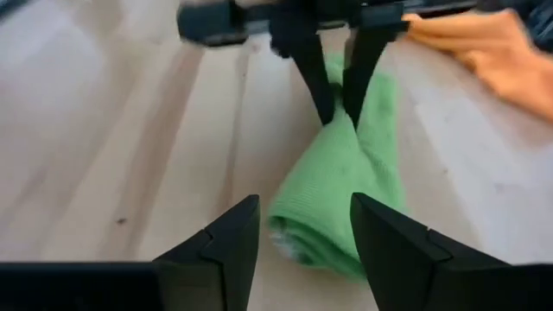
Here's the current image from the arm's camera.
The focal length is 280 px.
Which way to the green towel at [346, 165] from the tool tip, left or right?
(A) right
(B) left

A

